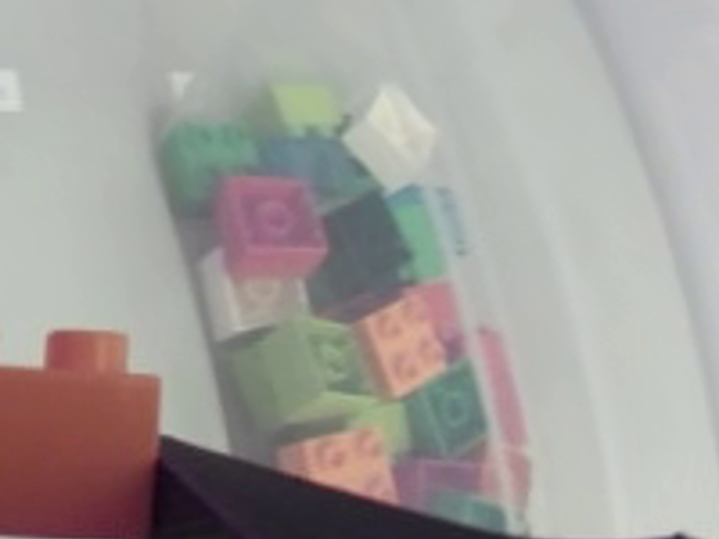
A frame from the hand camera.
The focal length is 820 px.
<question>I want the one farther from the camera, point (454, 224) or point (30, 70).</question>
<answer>point (30, 70)</answer>
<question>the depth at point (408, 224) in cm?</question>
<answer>19.8</answer>
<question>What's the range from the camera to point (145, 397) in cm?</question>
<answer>8.3</answer>
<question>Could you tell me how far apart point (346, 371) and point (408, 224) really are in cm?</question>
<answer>5.2</answer>
